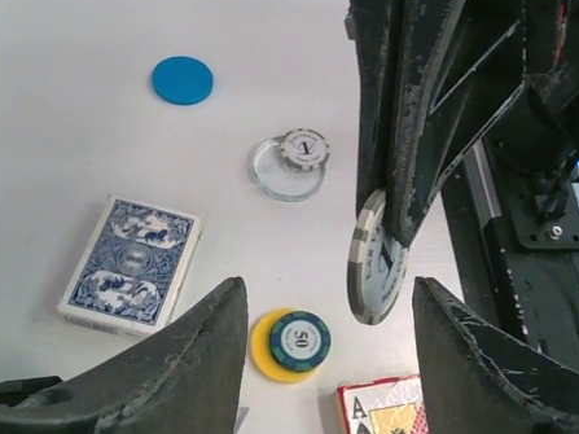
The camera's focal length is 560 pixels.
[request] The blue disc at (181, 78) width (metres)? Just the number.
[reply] 0.051
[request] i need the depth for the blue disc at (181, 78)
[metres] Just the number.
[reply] 0.468
